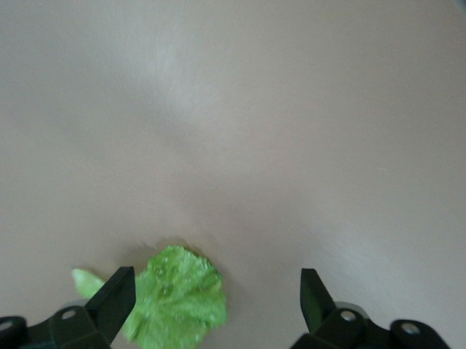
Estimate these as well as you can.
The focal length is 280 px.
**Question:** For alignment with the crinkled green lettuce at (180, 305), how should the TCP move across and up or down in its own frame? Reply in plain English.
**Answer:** The in-plane displacement from the gripper axis to the crinkled green lettuce at (180, 305) amounts to 50 millimetres to the left and 90 millimetres down.

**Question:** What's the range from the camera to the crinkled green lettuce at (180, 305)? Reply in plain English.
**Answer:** 307 millimetres from the camera.

